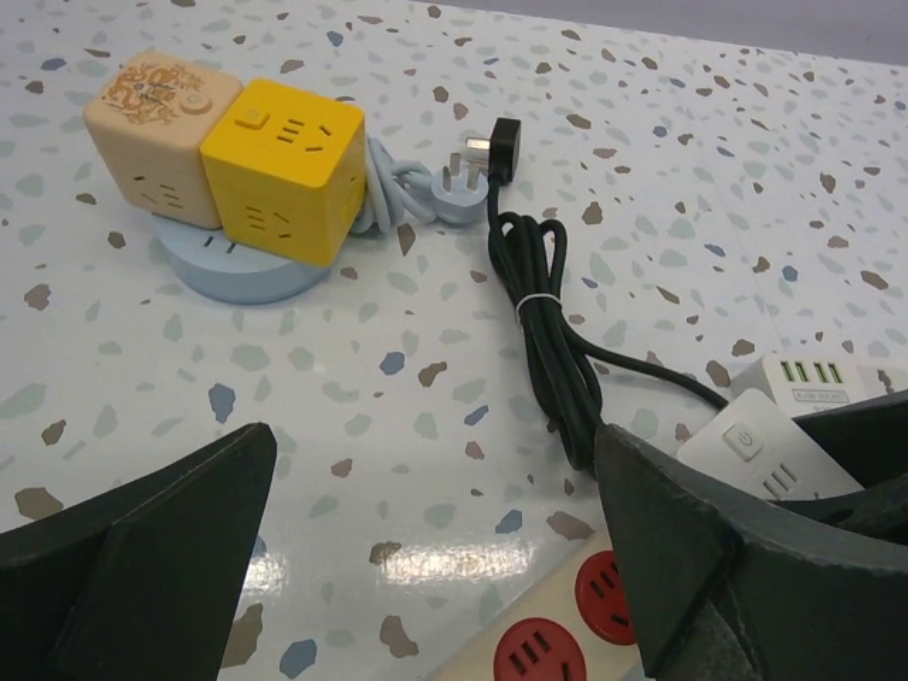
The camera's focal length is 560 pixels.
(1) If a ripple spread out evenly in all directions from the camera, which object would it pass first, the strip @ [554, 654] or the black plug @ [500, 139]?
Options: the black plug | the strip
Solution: the strip
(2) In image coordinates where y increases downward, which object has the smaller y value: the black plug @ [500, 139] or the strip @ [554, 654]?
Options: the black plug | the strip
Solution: the black plug
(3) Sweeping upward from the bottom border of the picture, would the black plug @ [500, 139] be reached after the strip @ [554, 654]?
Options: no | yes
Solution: yes
